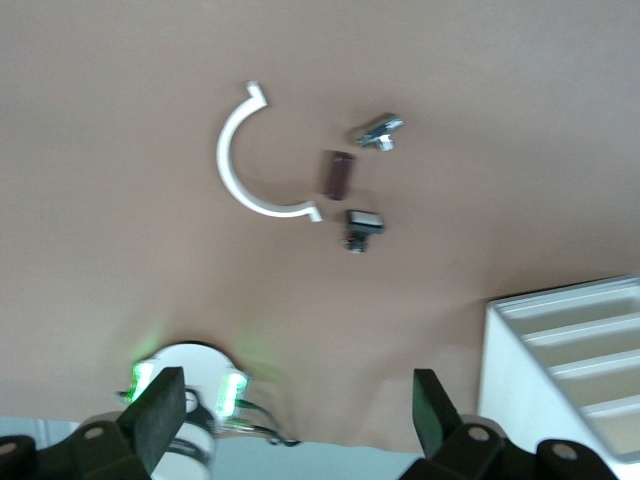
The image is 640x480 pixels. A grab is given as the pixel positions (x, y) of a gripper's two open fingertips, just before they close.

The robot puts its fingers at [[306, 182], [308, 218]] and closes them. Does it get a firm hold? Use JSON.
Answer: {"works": false, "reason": "off_balance"}

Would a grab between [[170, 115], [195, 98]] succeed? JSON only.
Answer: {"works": false, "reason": "misses"}

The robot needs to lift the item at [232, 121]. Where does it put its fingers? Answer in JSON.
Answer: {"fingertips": [[222, 183], [243, 174]]}

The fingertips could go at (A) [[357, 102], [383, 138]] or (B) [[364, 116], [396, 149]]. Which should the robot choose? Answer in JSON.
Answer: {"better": "B", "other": "finger_hits_object"}

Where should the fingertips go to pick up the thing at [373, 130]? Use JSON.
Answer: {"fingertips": [[370, 116], [392, 151]]}

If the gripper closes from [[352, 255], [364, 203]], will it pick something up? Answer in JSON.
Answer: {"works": true}

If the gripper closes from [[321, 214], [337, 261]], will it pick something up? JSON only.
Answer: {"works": false, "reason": "misses"}

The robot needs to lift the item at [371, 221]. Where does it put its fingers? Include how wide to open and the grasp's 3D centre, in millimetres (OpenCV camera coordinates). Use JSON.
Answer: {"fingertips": [[346, 205], [372, 246]], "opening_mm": 83, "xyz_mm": [54, -26, 576]}

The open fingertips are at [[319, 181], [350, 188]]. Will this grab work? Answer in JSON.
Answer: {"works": true}

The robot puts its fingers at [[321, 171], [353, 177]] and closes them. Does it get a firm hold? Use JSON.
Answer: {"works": true}

